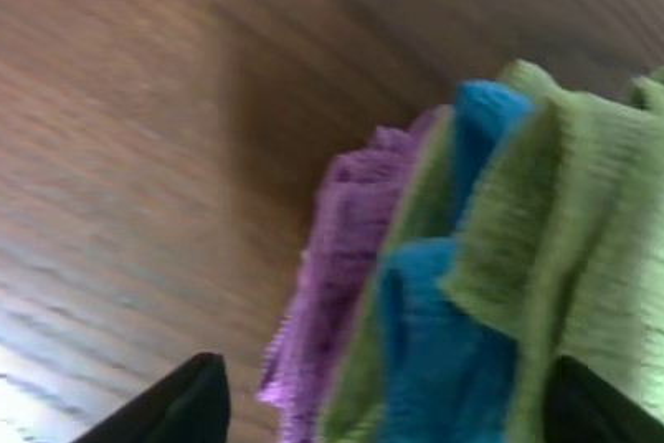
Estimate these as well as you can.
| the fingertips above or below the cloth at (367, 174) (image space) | below |
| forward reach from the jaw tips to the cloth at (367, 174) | 8.7cm |
